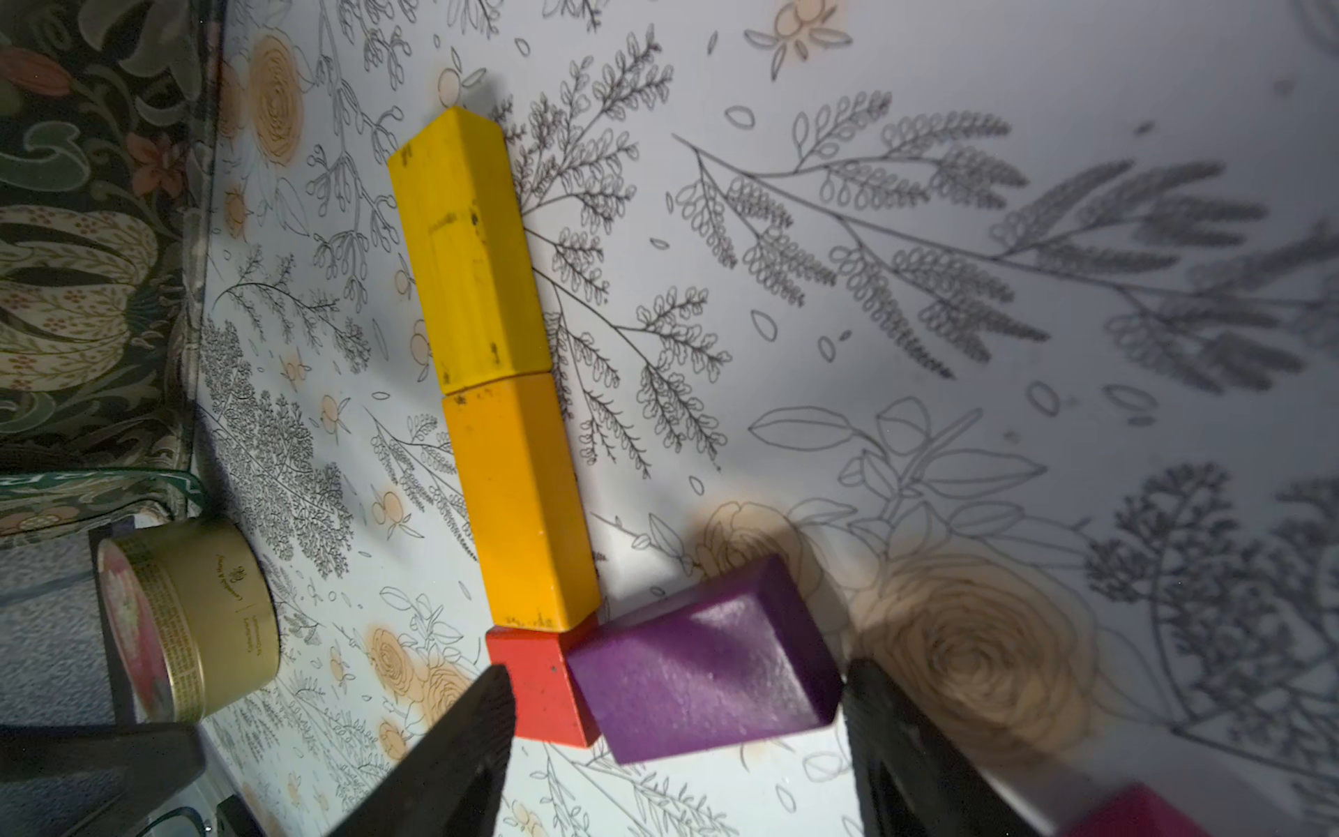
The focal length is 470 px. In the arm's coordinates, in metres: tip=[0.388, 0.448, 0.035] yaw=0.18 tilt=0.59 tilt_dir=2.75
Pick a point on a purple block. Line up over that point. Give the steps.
Purple block: at (708, 660)
Where the gripper would land: (689, 675)
Gap right in the picture ≈ 0.005 m
Gap up in the picture ≈ 0.005 m
Picture right, in the arm's axes = (cos(yaw), sin(yaw)) = (cos(0.18), sin(0.18)) = (0.984, 0.179)
Picture up, in the arm's axes = (-sin(yaw), cos(yaw)) = (-0.179, 0.984)
Move = gap right × picture right + gap up × picture up = 0.005 × (0.984, 0.179) + 0.005 × (-0.179, 0.984) = (0.004, 0.006) m
New position = tip + move = (0.388, 0.448) + (0.004, 0.006) = (0.392, 0.454) m
Length of the move = √(0.004² + 0.006²) = 0.007 m
Lined up to begin with (within 0.02 m)? 0.007 < 0.02, so yes
